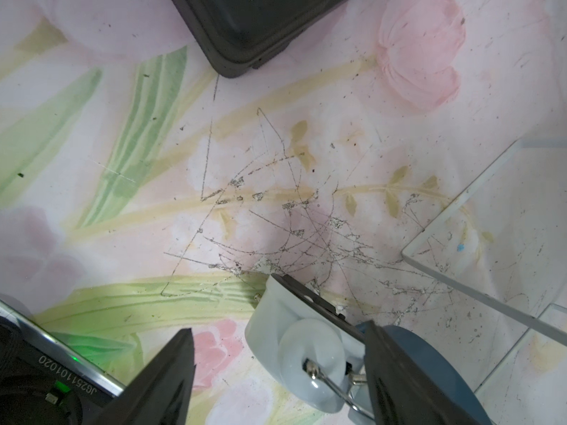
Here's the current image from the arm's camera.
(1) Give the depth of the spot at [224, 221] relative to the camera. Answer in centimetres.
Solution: approx. 18.7 centimetres
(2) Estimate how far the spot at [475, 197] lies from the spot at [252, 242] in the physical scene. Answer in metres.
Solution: approx. 0.266 metres
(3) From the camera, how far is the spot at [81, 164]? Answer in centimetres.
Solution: approx. 14.9 centimetres
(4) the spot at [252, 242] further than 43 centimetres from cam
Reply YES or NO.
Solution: NO
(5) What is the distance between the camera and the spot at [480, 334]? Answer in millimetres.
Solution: approx. 339 millimetres
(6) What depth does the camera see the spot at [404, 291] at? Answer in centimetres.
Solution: approx. 27.0 centimetres
